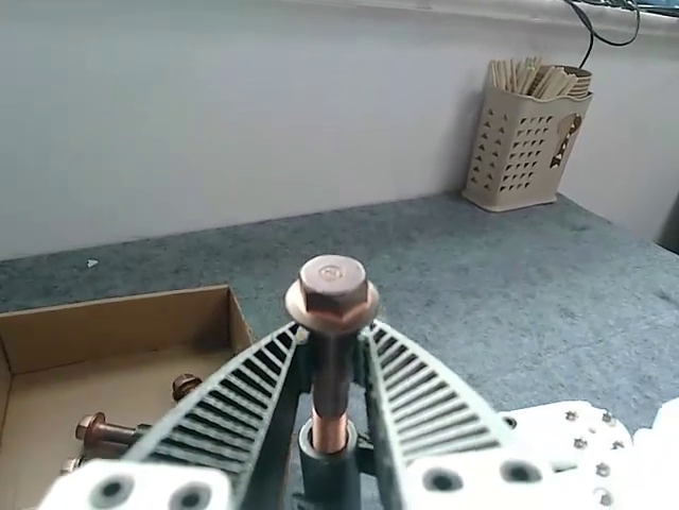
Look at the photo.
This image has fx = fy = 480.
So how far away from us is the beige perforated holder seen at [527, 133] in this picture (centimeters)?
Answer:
62.0
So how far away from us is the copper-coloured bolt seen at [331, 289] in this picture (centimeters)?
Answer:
11.0
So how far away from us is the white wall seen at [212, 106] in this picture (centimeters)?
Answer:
46.6
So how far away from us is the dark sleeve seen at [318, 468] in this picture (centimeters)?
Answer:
14.0
